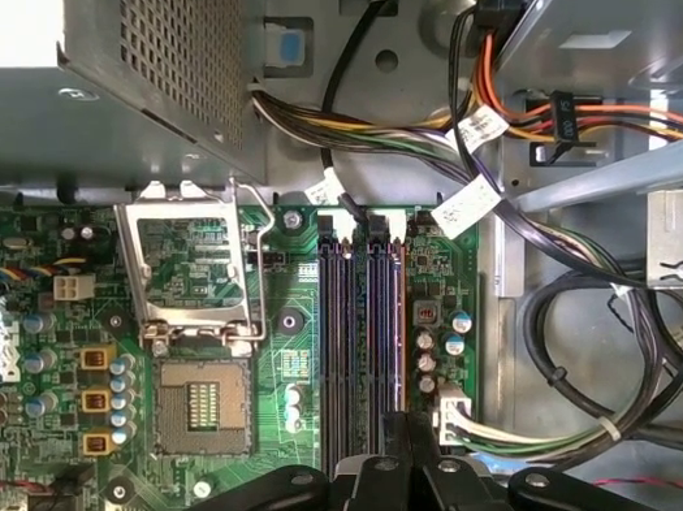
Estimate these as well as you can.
Operator: the depth at point (498,384)? Give it in inches. Just the number.
Robot: 9.0
Operator: How far does point (368,79) lie from the point of view of this shot? Give it in inches. Just the number.
Robot: 9.0
Operator: Which is more close to camera, point (648,297) or point (521,312)?
Robot: point (648,297)
Operator: What's the 3D distance point (306,247) to point (413,65)? Give it in inches. Just the number.
Robot: 3.7
Operator: What's the depth to point (306,247)? Give it in inches. Just the number.
Robot: 8.7
Operator: How far is point (368,79) from point (498,384)? Give it in inches. Just the number.
Robot: 5.9
Operator: For this image, determine the depth of point (413,65). Give it in inches. Just the number.
Robot: 9.0
Operator: How far off is point (297,219) from whoever took this picture? Give it in inches. Just the number.
Robot: 8.7
